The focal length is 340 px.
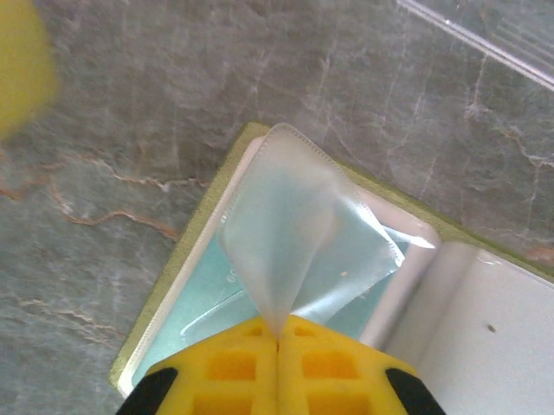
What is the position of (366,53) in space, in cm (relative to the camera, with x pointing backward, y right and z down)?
(-11.7, 3.0, -5.3)

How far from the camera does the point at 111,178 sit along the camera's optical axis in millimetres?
125

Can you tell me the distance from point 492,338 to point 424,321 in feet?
0.060

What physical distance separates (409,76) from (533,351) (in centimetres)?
9.1

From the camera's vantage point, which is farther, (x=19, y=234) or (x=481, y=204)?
(x=19, y=234)

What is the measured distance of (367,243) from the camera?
0.103m

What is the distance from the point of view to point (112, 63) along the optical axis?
12.9 centimetres

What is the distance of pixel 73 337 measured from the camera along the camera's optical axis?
123 mm

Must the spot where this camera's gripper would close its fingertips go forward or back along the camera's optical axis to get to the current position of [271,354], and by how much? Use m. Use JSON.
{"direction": "back", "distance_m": 0.025}

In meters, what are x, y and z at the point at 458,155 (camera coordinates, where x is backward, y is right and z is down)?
(-0.110, 0.058, -0.016)

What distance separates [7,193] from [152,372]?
11.3 cm

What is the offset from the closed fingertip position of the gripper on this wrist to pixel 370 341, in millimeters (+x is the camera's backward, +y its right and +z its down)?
(-10, 27, 7)

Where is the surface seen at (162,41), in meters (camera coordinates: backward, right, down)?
(-0.127, -0.045, -0.062)

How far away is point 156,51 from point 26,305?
0.108 metres

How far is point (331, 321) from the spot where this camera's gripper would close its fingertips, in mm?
18

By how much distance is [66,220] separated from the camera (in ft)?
0.415

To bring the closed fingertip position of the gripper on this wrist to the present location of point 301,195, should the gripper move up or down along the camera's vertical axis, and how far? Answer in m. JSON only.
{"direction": "up", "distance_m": 0.038}

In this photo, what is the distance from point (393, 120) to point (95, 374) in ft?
0.452

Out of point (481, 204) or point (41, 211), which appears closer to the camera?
point (481, 204)

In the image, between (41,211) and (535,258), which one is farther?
(41,211)

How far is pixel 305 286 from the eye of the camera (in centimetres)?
10.3

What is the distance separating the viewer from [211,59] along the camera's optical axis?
124 millimetres

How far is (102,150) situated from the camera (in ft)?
0.416

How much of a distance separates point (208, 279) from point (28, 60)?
0.114 m

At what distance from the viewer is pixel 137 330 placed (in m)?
0.119
